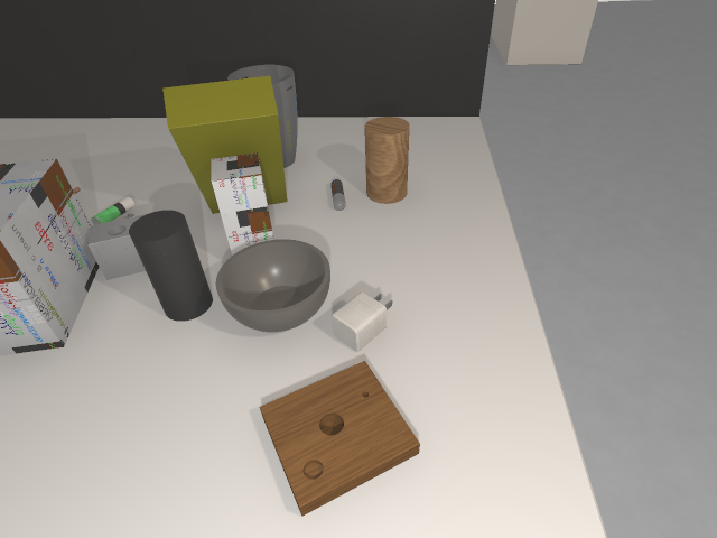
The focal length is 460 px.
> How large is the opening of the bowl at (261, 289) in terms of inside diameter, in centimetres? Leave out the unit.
8.8
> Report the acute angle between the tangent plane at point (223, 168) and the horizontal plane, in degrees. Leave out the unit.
0
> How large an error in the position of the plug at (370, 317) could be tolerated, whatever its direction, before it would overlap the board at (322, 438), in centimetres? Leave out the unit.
1.8
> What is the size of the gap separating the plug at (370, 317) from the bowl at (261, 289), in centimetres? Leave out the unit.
1.2
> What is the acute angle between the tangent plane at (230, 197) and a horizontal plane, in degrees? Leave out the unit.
90
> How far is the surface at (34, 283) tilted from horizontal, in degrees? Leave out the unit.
90
